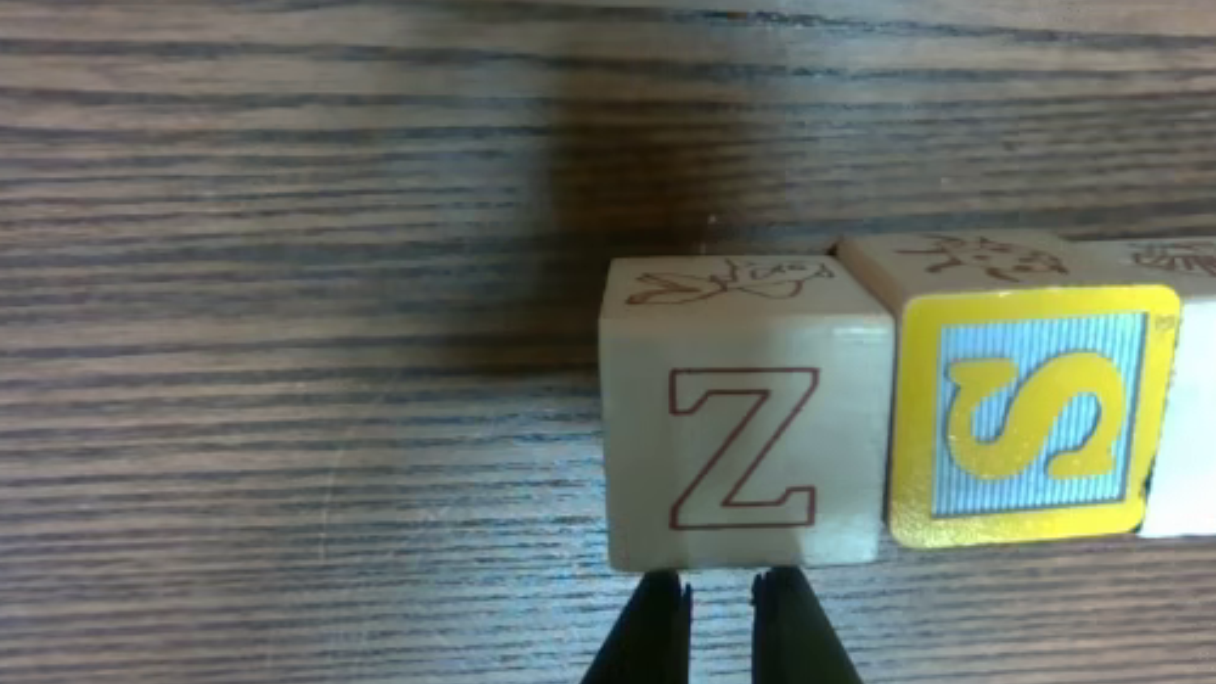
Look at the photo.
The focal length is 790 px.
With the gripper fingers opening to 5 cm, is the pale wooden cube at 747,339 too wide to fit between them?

nope

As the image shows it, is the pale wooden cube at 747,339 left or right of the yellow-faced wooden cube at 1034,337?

left

